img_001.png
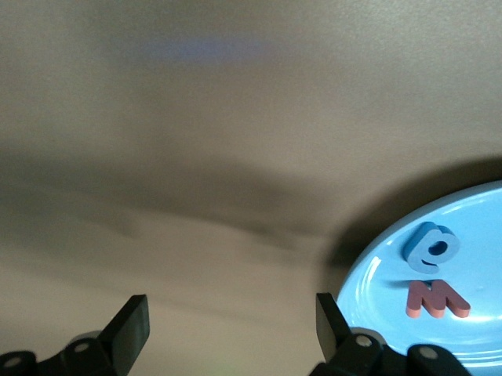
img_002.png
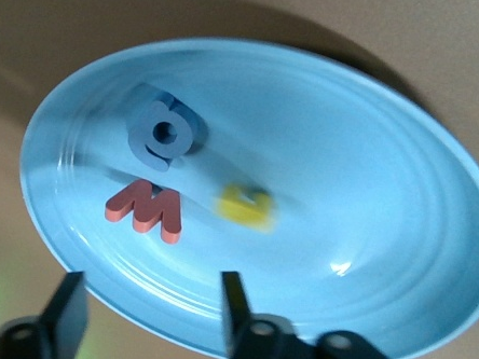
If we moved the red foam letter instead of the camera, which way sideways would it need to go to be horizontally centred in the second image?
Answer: Right.
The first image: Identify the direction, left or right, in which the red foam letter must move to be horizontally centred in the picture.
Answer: Left.
